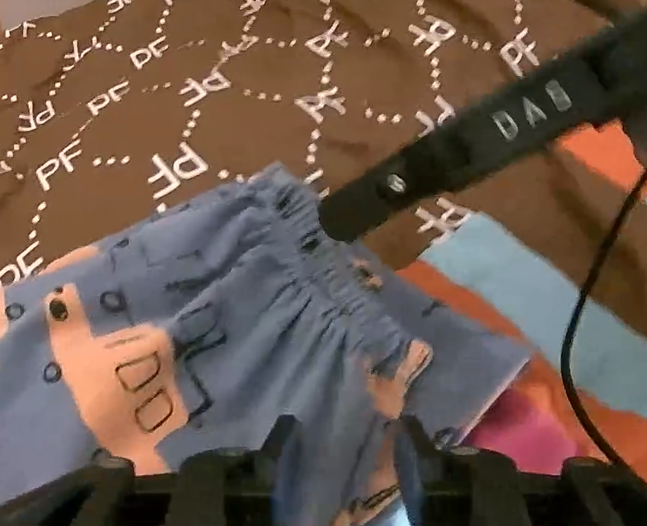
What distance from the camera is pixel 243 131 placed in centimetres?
30.6

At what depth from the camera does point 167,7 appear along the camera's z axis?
0.406 meters

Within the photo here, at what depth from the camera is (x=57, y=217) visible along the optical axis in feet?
0.878

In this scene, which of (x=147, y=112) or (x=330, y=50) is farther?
(x=330, y=50)

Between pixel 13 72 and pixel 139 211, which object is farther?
pixel 13 72

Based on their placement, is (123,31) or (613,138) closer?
(613,138)

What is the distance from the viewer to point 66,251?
0.842 feet

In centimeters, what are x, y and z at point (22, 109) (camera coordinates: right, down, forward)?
(-22.5, -11.7, 35.0)

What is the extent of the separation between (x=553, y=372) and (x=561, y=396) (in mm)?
13

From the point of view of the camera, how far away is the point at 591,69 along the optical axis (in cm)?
12.0

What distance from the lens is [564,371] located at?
219 millimetres

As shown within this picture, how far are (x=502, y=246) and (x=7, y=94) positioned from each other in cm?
36.4

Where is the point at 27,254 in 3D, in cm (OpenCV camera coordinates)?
(-15.7, -0.6, 25.8)

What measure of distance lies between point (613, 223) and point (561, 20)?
6.71 inches

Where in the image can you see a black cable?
[566, 344]

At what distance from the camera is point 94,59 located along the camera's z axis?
15.09 inches

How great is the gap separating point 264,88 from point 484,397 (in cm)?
23.4

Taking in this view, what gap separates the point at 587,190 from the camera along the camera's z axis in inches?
11.38
